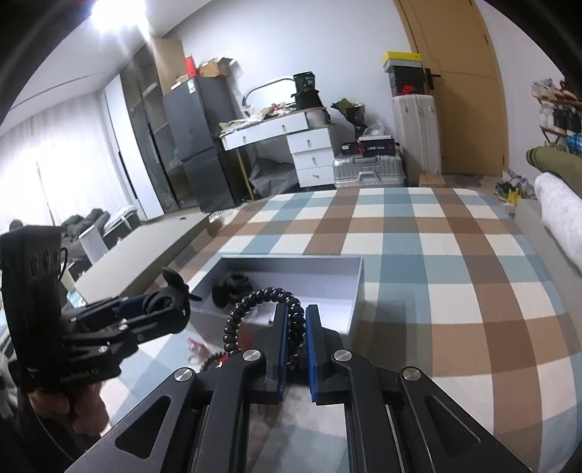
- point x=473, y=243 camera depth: 11 in
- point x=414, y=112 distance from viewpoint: 45 in
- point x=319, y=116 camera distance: 58 in
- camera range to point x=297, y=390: 7 in
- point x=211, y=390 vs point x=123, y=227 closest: point x=211, y=390
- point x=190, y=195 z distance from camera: 93 in
